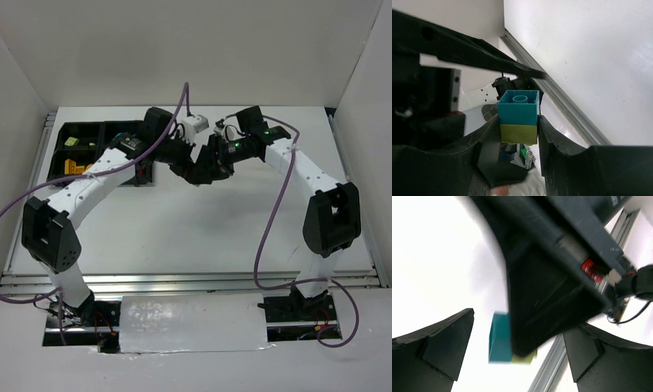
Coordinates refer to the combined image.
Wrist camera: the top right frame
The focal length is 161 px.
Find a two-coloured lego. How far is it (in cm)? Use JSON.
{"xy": [518, 118], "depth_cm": 13.0}
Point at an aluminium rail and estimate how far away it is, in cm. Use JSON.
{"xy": [563, 102], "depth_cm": 47.5}
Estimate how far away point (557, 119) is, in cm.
51.8
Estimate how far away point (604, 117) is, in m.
0.343
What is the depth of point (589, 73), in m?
0.341
